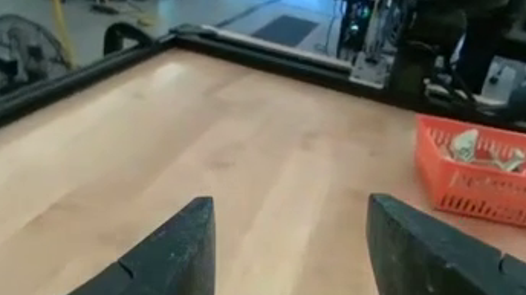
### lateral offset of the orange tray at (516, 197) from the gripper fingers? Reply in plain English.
Should be 23.5 cm to the right.

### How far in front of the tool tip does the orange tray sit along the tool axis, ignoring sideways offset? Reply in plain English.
About 29.8 cm along the axis.

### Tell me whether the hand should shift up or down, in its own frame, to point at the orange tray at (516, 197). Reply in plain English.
It's down in the gripper's frame.

